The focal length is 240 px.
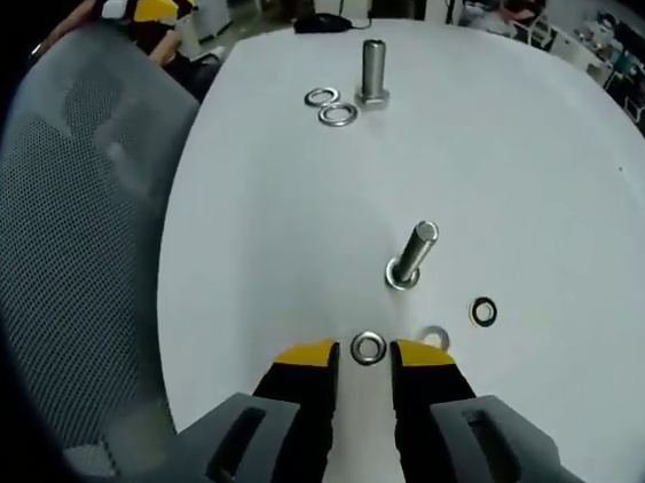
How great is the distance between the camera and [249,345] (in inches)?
5.16

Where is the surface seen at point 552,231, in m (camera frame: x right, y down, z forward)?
(0.182, -0.006, 0.128)

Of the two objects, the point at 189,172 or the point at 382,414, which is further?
the point at 189,172

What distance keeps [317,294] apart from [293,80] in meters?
0.244

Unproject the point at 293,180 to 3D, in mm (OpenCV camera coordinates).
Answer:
(-22, -45, 174)

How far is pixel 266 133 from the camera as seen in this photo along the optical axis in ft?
0.661

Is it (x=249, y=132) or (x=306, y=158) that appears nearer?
(x=306, y=158)

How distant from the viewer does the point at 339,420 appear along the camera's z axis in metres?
0.107

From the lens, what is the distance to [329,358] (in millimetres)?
91

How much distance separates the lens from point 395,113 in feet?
0.634

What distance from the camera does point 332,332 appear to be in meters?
0.129

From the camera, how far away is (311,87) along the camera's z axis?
0.745 ft

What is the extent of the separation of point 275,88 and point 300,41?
0.578ft

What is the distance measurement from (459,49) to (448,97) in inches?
8.17

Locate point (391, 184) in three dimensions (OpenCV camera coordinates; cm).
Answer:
(4.8, -4.0, 16.2)

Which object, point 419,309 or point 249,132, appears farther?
point 249,132

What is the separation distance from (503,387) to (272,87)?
1.149 feet

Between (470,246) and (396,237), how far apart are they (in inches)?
1.97

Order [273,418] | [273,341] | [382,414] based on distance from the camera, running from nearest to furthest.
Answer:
[273,418] → [382,414] → [273,341]

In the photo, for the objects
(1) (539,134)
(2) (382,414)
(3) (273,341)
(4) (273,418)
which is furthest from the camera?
(1) (539,134)

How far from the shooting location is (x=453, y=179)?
158 millimetres

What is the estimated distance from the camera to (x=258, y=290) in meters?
0.144

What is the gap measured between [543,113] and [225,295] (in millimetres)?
412
